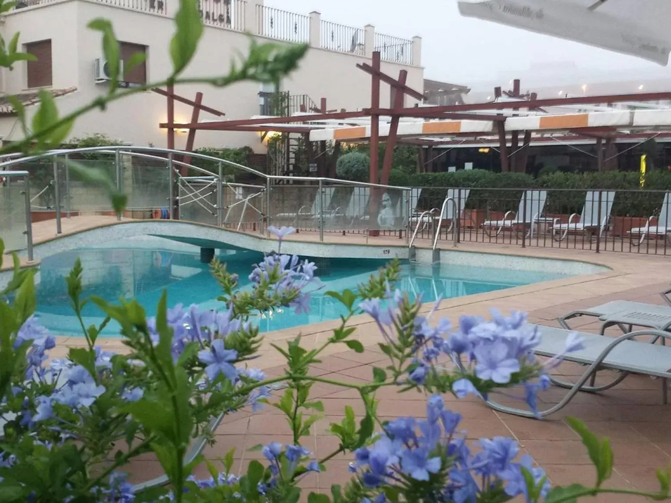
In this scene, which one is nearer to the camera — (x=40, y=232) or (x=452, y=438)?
(x=452, y=438)

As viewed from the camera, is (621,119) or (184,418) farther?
(621,119)

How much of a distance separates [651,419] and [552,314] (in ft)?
7.57

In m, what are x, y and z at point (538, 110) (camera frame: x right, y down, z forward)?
(4.84, -3.36, 17.94)

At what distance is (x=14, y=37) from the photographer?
3.34 ft

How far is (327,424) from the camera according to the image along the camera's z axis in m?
3.20

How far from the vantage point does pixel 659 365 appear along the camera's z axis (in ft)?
10.3

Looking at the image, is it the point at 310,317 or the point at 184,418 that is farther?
the point at 310,317

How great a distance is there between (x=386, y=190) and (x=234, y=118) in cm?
1184

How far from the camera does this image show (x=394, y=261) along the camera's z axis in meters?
1.08

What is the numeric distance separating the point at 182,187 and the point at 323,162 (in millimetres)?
9476

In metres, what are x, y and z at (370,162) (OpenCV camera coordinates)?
(0.62, -1.56, 13.18)

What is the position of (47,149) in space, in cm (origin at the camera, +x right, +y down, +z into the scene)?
(-23, -8, 59)

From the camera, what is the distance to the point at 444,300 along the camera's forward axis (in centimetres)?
653

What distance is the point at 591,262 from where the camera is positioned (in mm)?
9890

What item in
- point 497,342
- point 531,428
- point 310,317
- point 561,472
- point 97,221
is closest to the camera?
point 497,342

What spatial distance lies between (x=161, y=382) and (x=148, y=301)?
8117mm

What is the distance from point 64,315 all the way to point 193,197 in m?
4.06

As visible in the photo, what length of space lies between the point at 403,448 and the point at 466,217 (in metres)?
14.4

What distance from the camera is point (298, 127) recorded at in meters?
16.8

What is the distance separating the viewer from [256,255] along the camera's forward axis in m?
13.1

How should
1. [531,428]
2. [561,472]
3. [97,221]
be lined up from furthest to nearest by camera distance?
[97,221] > [531,428] > [561,472]

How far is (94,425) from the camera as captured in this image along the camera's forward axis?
2.87ft
